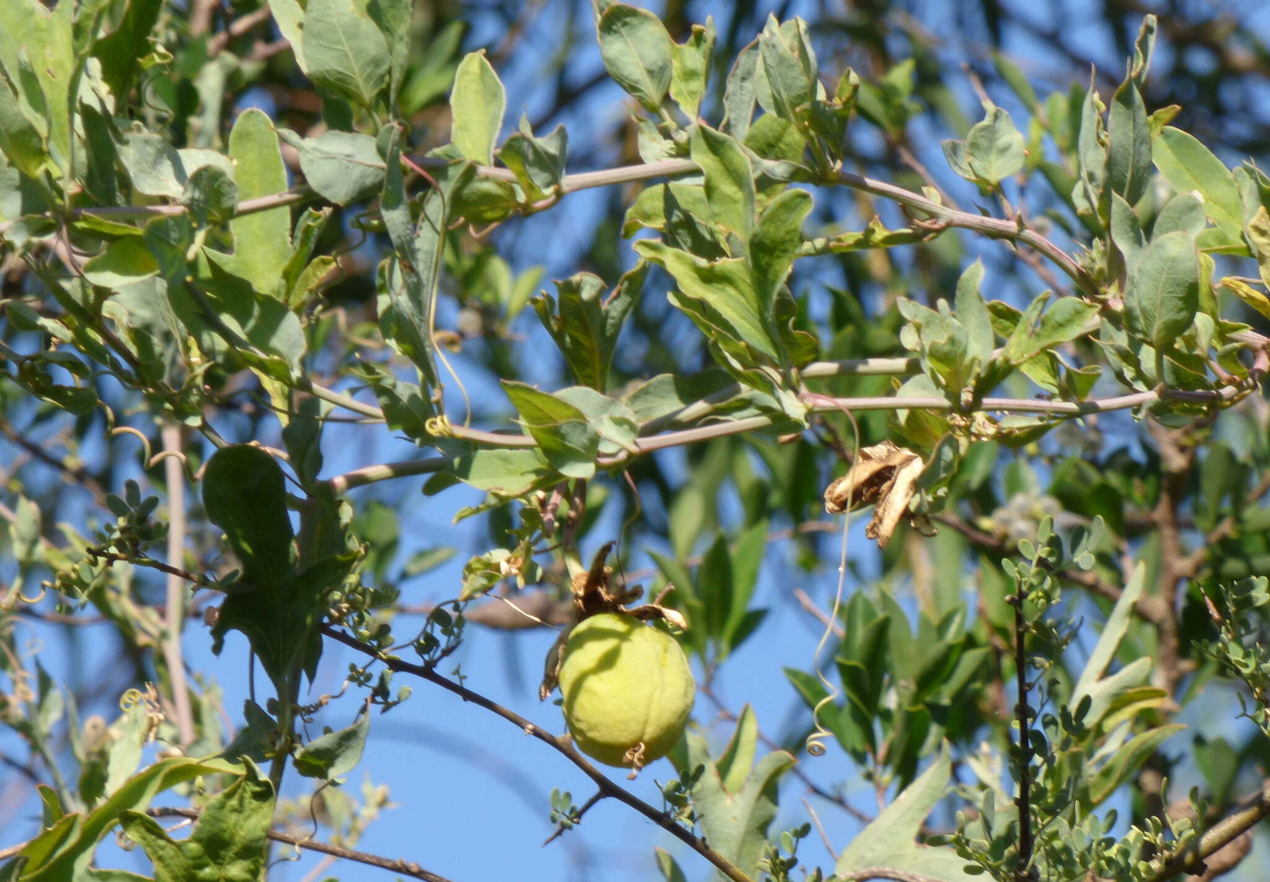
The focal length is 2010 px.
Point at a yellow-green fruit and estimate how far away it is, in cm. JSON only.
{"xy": [625, 690], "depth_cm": 54.3}
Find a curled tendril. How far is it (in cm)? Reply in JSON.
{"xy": [837, 603], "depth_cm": 56.5}
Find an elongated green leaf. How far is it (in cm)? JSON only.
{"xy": [252, 185], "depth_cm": 55.6}
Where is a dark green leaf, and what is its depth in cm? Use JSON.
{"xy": [1163, 290], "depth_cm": 51.9}
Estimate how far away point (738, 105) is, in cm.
58.4
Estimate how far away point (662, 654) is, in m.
0.558
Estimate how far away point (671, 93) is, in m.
0.588
